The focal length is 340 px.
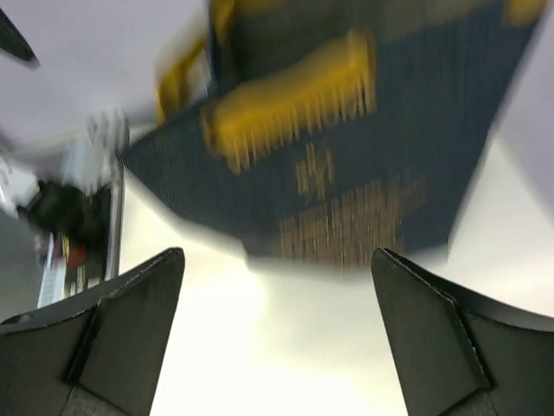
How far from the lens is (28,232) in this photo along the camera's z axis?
0.65 meters

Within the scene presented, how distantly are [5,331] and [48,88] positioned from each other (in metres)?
0.83

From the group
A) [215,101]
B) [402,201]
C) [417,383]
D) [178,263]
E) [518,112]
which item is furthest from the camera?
[518,112]

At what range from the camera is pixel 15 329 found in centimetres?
6.5

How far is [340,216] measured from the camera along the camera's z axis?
1.220 feet

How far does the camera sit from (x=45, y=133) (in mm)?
787

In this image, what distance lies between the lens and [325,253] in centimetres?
42.9

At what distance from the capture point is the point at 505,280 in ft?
1.54

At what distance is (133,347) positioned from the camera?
0.10 meters

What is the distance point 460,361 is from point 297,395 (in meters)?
0.42

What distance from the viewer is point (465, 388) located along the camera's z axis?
75mm

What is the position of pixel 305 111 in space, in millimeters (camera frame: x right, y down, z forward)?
(19, -77, 261)

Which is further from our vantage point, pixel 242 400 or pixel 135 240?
pixel 135 240

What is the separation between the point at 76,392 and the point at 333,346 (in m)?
0.43

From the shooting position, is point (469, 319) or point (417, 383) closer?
point (469, 319)

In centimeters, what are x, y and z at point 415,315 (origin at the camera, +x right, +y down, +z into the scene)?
(4.1, 3.2, 10.3)

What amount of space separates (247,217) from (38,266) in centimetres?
48.8
